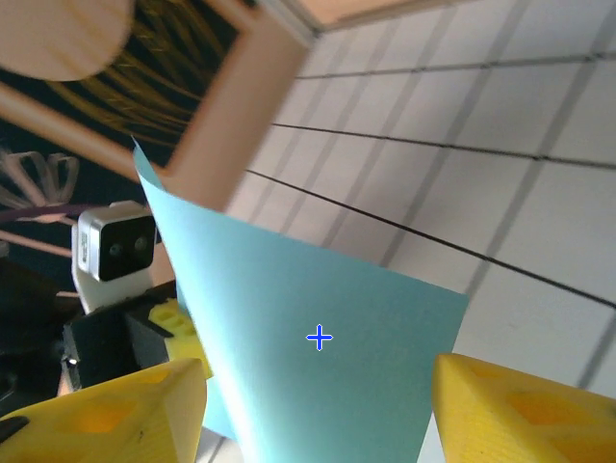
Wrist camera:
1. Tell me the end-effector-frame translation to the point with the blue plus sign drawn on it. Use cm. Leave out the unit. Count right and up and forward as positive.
[0.1, 0.4, 0.9]
